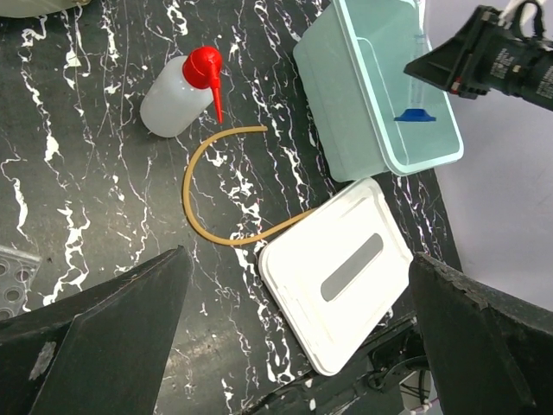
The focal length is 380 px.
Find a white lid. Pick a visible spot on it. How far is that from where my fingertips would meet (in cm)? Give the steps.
Where the fingertips would meet: pixel (295, 255), depth: about 14.9 cm
White lid: pixel (337, 259), depth: about 58.1 cm
Forward = object depth - fingertip depth = 58.1 - 14.9 = 43.2 cm
Right of the fingertips: about 5.8 cm
Down from the fingertips: about 5.8 cm
Straight-line distance = sqrt(forward^2 + right^2 + down^2) = sqrt(43.2^2 + 5.8^2 + 5.8^2) = 44.0 cm
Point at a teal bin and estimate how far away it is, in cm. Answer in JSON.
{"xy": [355, 47], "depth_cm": 51.4}
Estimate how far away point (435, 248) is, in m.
0.782
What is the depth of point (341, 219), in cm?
60.5
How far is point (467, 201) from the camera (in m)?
0.829
